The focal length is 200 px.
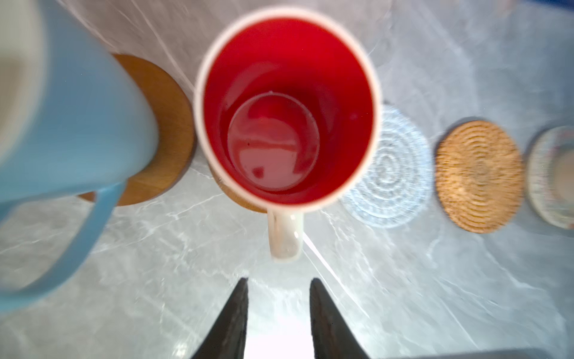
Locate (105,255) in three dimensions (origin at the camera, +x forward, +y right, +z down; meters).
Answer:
(0.159, -0.138, 0.059)

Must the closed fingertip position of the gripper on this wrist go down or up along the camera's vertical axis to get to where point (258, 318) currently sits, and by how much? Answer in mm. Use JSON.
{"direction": "down", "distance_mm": 65}

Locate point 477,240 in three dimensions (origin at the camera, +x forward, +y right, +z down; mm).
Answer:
(209, 206, 63)

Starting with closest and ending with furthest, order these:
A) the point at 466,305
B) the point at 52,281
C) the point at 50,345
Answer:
the point at 52,281 → the point at 50,345 → the point at 466,305

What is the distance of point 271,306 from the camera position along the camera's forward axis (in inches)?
6.94

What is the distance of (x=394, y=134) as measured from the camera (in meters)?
0.192

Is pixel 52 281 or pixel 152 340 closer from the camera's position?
pixel 52 281

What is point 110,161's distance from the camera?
9.6cm

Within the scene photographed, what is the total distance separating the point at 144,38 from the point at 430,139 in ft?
0.913

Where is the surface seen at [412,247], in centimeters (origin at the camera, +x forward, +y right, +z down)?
(19.8, 13.0, 6.6)

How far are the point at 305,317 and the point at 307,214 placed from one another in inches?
3.38

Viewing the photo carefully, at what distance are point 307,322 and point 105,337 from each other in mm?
163

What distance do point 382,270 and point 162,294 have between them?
197mm

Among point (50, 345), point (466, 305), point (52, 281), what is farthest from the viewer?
point (466, 305)

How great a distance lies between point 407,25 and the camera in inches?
8.07

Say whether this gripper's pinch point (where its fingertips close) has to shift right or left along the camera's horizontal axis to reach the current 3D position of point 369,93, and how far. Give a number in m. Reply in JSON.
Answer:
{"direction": "right", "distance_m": 0.043}

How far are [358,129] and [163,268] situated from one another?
0.176 meters

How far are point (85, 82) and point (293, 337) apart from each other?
21.3 centimetres

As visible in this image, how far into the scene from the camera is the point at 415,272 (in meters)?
0.197

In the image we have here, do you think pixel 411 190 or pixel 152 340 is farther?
pixel 411 190

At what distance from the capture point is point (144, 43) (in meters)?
0.168

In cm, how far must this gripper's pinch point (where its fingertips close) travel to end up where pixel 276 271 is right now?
8.9

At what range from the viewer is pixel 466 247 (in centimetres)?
20.6

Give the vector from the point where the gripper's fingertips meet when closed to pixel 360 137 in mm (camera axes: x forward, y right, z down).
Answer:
(9, 42, -69)

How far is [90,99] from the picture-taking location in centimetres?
7.3

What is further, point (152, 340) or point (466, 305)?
point (466, 305)

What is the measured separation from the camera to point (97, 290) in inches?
6.21
